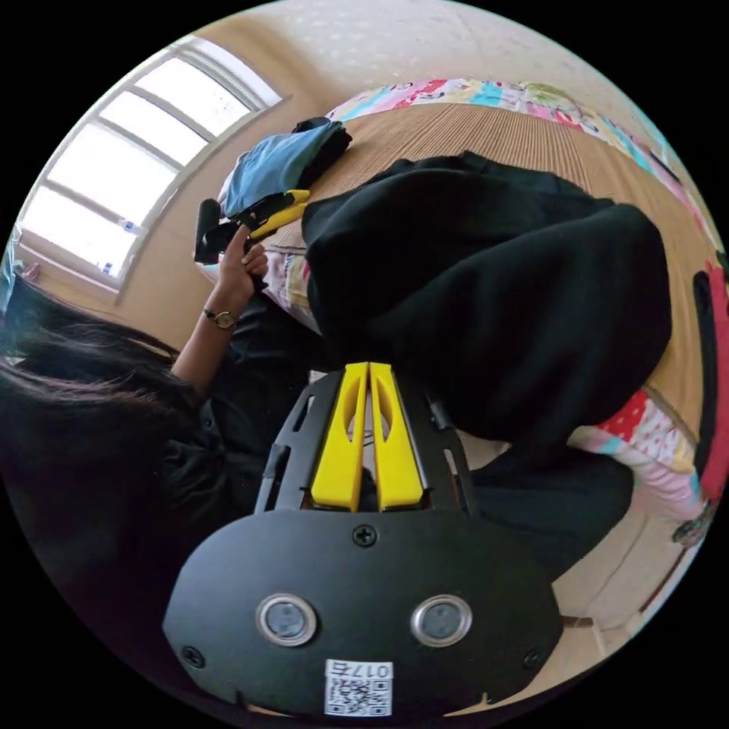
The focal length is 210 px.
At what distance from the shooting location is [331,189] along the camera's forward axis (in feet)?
0.78

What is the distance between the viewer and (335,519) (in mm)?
47

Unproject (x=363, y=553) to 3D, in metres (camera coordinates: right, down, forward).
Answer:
(0.000, 0.044, 0.040)

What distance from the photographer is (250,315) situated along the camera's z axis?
0.43m

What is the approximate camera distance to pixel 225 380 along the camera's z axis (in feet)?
1.10

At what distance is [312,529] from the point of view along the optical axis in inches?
1.74

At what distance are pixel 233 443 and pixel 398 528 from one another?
0.32m

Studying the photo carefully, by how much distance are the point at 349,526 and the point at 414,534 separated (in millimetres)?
17

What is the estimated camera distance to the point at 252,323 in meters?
0.42

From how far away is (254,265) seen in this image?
0.28 metres

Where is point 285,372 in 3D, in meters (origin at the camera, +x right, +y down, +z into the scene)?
(-0.155, 0.007, 0.419)

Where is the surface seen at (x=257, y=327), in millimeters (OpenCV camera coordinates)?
(-220, -87, 415)

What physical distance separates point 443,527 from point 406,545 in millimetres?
11

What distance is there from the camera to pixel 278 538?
0.136 feet

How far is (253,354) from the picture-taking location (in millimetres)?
391

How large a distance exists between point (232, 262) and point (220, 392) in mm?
214
